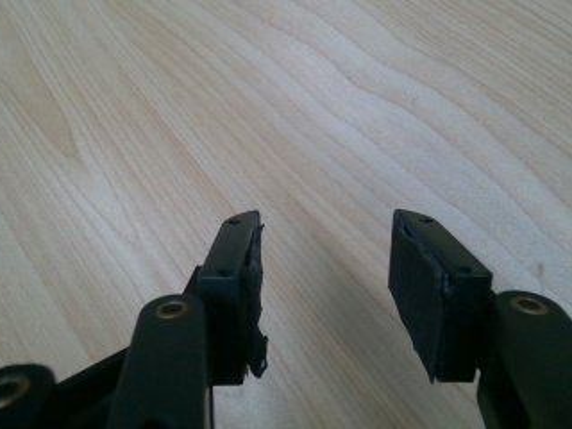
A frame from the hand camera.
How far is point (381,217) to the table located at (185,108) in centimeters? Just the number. 9.3
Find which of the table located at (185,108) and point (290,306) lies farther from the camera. table located at (185,108)
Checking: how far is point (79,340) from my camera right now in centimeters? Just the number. 14.5
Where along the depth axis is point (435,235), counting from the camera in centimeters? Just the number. 8.2
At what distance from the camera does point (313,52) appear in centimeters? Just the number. 16.3
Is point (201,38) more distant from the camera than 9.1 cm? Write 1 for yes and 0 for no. 1
